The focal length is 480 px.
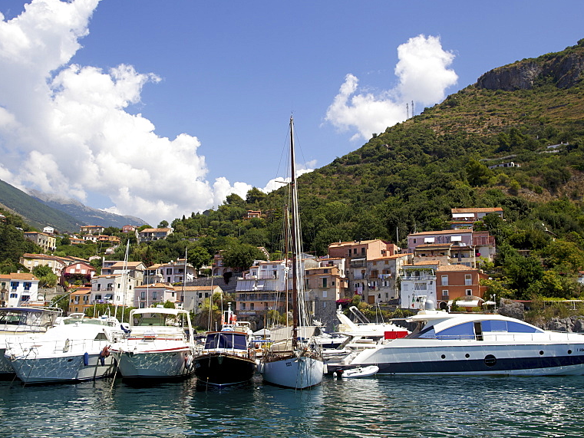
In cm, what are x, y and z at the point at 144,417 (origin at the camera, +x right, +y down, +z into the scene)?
(-507, 686, 1614)

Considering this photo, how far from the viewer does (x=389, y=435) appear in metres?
14.7

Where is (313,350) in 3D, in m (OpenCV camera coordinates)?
(1.02, 6.42, 23.43)

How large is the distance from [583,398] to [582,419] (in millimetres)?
5062

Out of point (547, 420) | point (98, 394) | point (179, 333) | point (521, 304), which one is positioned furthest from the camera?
point (521, 304)

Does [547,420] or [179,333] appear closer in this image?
[547,420]

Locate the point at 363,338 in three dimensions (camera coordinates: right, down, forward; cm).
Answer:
(541, 919, 3722)

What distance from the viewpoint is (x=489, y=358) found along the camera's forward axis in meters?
28.2

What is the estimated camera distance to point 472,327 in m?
28.7

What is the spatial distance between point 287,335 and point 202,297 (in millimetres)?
35702

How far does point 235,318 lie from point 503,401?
46939 mm

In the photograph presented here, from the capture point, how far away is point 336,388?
24174 mm

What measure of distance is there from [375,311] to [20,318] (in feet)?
137

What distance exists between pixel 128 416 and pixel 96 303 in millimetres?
57109

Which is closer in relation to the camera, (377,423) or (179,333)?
(377,423)

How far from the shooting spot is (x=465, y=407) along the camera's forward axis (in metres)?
19.4

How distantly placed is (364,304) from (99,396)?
147 feet

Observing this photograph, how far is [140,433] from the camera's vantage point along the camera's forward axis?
14.1 m

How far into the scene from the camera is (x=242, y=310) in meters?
67.2

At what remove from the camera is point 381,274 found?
6442 centimetres

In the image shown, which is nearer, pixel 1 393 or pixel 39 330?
pixel 1 393

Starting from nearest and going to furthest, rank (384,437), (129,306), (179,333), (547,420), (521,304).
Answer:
(384,437) → (547,420) → (179,333) → (521,304) → (129,306)

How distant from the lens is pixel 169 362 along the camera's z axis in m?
23.4
